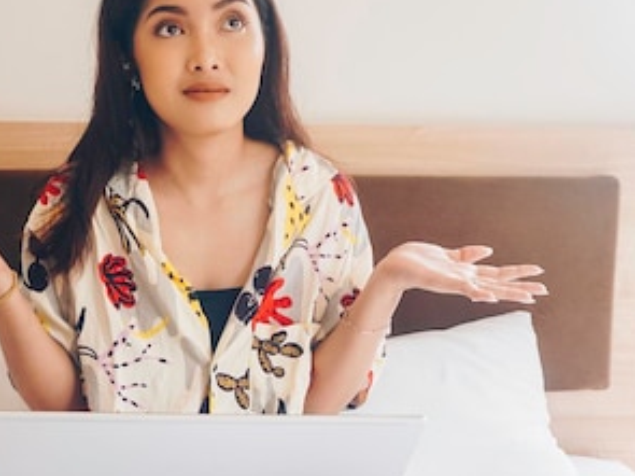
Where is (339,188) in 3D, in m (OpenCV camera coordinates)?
(0.03, -0.07, 1.49)

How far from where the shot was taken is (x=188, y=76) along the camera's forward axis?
1.33 metres

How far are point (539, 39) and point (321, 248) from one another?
92cm

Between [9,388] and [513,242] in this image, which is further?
[513,242]

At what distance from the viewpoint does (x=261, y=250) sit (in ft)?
4.57

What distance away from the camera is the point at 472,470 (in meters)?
1.64

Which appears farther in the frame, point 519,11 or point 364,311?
point 519,11

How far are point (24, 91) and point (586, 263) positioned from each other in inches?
44.7

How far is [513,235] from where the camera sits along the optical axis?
6.66 feet

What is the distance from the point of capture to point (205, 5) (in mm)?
1342

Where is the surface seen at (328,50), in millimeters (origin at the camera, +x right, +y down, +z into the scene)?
(18, -364, 2072)

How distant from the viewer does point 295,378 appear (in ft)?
4.46

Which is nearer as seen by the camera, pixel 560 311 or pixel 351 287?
pixel 351 287

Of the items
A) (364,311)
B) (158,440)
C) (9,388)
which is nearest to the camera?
(158,440)

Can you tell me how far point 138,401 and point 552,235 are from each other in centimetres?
101

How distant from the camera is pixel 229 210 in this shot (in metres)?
1.44

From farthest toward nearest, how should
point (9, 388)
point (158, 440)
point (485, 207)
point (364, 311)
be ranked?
point (485, 207)
point (9, 388)
point (364, 311)
point (158, 440)

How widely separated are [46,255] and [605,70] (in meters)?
1.28

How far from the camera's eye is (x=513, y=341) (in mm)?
1906

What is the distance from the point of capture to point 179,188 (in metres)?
1.44

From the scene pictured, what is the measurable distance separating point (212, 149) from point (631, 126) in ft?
3.59

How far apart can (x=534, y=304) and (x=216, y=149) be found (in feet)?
2.86

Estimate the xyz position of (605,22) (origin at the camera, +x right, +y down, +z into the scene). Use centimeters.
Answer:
(57, -42, 217)
